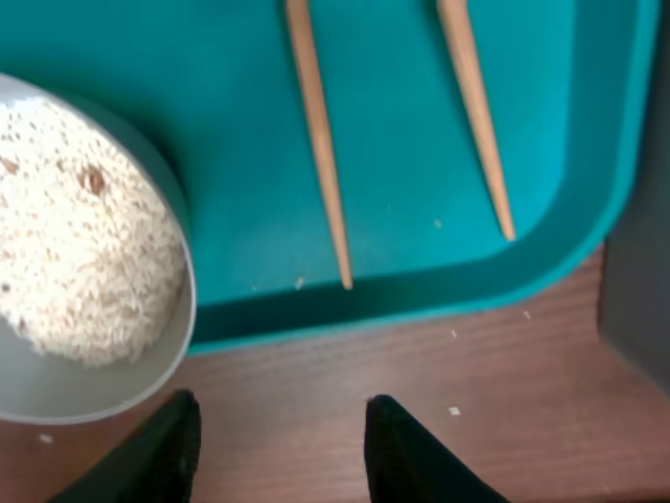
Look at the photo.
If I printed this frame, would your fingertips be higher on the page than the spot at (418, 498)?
yes
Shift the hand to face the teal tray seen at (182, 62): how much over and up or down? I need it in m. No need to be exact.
left: 0.03m / up: 0.06m
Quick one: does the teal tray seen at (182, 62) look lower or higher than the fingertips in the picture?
higher
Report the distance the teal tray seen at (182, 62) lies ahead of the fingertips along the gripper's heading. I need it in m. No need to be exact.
0.09m
